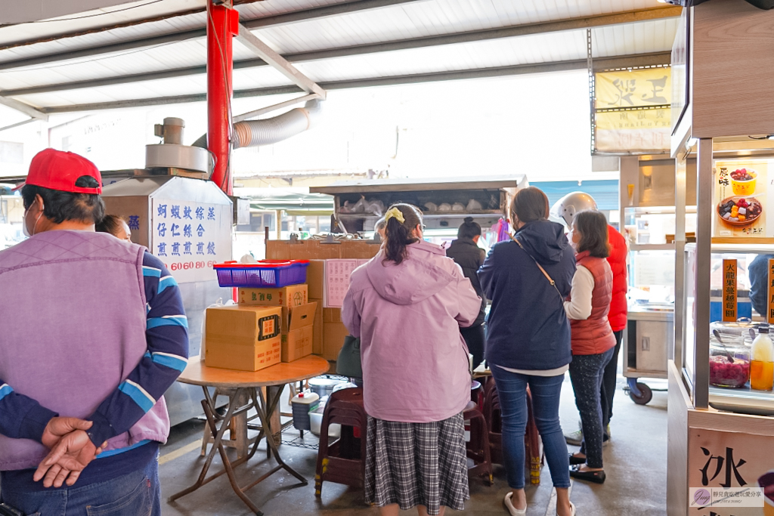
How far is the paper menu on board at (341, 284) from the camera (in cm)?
355.1
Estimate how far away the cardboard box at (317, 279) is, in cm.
358.6
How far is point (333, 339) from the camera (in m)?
3.562
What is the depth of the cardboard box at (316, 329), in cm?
356.2
